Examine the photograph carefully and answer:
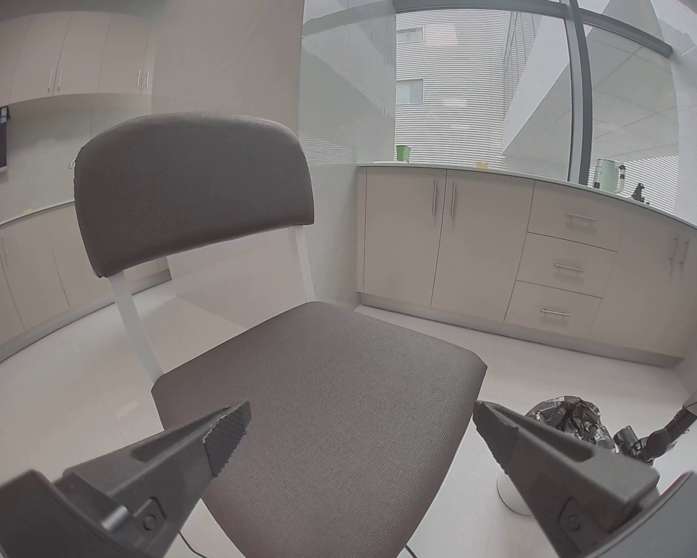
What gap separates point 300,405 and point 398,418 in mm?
114

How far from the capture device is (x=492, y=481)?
45.9 centimetres

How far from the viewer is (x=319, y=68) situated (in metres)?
0.673

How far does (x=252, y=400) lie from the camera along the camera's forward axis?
26.2cm

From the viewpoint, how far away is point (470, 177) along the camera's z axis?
0.898 meters

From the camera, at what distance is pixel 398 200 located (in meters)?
1.079

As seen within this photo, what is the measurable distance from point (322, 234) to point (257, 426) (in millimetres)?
793

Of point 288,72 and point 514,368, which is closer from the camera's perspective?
point 288,72

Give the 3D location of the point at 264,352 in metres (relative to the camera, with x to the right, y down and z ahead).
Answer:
(-0.131, 0.113, 0.352)

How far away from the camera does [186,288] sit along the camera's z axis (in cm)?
138.0

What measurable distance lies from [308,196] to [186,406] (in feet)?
1.336

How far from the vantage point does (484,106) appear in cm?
122.9

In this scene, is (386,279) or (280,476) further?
(386,279)

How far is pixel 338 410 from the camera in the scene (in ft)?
0.819

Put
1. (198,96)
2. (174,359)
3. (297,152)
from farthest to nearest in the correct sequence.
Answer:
(174,359)
(198,96)
(297,152)

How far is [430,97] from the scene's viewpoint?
53.32 inches

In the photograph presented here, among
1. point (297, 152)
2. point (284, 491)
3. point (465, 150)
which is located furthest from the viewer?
point (465, 150)

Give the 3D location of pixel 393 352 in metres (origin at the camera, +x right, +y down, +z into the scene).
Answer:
(0.068, 0.111, 0.346)

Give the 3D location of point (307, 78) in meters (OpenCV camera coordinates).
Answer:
(-0.139, -0.652, 0.642)

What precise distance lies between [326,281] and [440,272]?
54.2cm

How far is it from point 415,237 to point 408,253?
0.084m

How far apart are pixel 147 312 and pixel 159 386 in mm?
1498

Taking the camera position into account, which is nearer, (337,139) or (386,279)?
(337,139)
